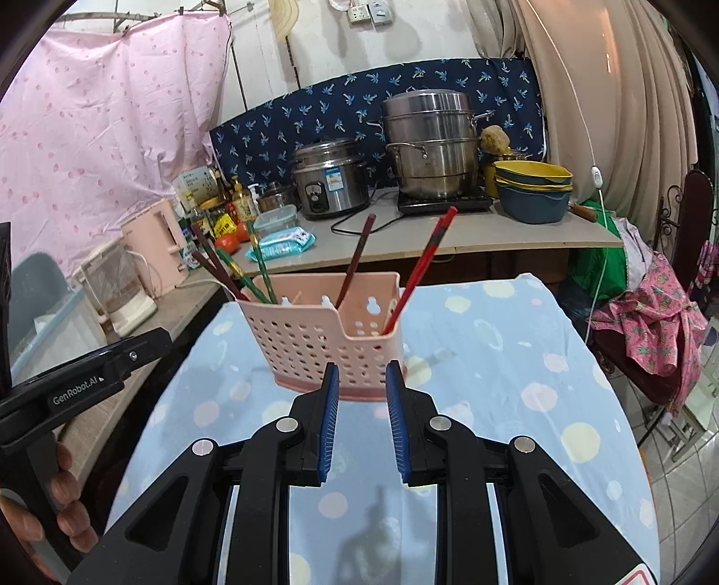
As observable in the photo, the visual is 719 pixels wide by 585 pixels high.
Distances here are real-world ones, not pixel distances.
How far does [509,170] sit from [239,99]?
1.227 meters

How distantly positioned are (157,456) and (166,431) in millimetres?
47

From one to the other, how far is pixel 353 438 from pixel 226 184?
1.265 metres

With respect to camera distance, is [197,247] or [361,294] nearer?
[361,294]

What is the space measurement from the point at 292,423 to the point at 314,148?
35.20 inches

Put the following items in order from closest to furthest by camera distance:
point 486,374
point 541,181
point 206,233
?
point 486,374 → point 541,181 → point 206,233

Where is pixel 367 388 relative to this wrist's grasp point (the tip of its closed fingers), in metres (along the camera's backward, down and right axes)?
(-0.196, 0.067, 0.007)

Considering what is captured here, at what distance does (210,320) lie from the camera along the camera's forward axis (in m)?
0.611

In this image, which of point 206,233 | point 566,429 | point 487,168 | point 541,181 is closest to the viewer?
point 566,429

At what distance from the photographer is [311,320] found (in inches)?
10.93

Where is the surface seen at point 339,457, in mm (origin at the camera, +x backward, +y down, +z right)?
(-272, 170, -24)

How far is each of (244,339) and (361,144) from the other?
90.9 centimetres

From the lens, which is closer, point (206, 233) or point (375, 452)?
point (375, 452)

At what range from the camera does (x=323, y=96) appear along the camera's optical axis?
88.1 centimetres

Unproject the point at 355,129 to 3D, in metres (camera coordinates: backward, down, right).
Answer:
(-0.960, -0.688, -0.023)

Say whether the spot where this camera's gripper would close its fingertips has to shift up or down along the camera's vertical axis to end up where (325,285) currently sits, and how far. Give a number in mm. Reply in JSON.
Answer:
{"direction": "up", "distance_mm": 56}

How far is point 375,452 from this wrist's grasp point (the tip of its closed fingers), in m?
0.190

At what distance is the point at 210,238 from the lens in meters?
0.858

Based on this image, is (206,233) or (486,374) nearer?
(486,374)

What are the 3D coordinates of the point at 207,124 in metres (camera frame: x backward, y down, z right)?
(-0.964, -0.835, -0.725)

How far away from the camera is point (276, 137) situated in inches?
39.96

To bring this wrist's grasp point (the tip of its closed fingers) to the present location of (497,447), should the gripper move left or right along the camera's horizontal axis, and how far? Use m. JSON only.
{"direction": "right", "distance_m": 0.039}

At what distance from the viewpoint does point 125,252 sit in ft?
1.779

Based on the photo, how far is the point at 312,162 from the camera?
31.93 inches

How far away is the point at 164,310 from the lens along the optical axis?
1.862 feet

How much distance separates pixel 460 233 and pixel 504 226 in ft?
0.440

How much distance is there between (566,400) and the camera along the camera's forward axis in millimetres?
258
